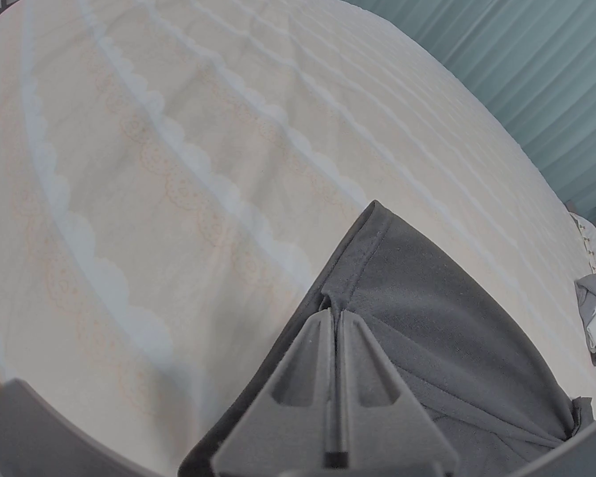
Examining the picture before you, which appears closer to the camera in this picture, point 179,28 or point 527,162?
point 179,28

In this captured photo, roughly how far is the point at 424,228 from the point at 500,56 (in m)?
1.512

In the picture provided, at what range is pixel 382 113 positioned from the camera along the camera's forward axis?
24.0 cm

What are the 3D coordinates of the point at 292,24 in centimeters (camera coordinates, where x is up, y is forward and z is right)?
(33.0, 26.8, -2.1)

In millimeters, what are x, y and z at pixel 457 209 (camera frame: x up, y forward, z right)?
(28, 218, 178)

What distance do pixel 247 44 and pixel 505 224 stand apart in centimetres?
42.1

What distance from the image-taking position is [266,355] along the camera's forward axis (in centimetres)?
10.5

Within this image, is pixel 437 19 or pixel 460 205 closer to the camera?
pixel 460 205

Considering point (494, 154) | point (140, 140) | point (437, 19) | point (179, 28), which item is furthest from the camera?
point (437, 19)

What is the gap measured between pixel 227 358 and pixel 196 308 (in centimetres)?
2.6

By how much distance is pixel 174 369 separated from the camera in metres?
0.088

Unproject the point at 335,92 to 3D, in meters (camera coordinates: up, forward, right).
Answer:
(0.158, 0.216, 0.037)

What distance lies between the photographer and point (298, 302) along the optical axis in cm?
12.1

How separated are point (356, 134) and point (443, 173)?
0.431 ft

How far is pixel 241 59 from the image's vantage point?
183mm

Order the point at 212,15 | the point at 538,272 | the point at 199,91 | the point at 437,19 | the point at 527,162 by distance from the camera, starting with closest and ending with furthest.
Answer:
the point at 199,91 → the point at 212,15 → the point at 538,272 → the point at 527,162 → the point at 437,19

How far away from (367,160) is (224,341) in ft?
0.568

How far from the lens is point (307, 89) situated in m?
0.198

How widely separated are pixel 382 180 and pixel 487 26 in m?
1.527

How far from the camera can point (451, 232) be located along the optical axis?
0.641 feet

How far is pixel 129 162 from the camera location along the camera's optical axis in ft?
0.364

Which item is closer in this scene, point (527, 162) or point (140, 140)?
point (140, 140)

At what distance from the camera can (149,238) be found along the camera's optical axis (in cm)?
10.4
